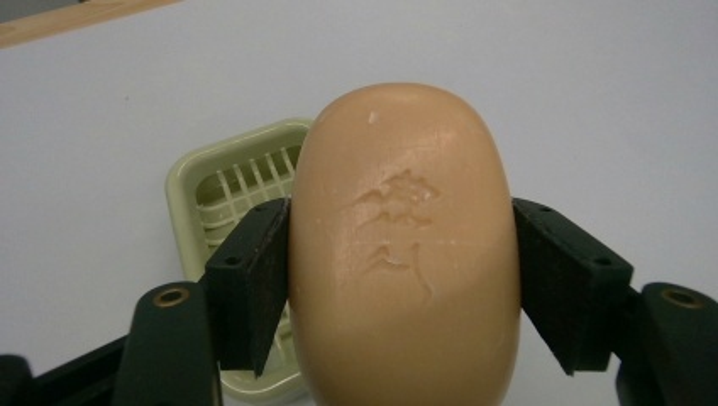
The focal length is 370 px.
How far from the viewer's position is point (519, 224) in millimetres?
88

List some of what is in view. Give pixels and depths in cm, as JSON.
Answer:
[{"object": "peach oval soap bar", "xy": [405, 246], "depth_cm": 7.7}]

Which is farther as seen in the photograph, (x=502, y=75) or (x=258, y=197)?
(x=502, y=75)

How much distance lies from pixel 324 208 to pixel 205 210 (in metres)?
0.124

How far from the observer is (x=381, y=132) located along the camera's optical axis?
0.083 meters

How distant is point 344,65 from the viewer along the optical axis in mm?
259

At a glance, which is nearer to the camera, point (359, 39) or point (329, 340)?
point (329, 340)

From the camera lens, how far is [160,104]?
0.788 feet

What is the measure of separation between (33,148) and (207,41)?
0.131 metres

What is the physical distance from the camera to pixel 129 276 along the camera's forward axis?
0.184m

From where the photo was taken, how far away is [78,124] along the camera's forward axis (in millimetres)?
231

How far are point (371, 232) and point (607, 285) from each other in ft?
0.146

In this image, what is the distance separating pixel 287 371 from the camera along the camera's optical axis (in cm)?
13.6

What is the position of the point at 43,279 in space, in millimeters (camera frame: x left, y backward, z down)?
(159, -183, 39)

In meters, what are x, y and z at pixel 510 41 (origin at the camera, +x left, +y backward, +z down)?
(-0.113, -0.274, -0.121)

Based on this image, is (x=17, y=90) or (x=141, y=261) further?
(x=17, y=90)

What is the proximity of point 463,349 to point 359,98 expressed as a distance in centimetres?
6.1

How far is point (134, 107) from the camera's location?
0.239 meters
